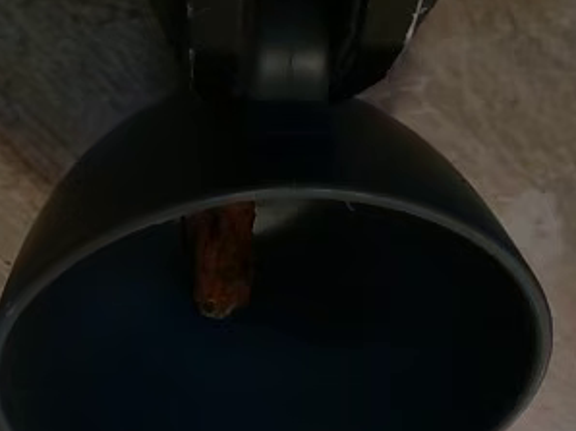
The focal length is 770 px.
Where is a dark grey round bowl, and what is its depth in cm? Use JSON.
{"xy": [387, 346], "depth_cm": 16.1}
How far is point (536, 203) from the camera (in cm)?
20.6
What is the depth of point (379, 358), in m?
0.162
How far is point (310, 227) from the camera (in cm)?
17.5
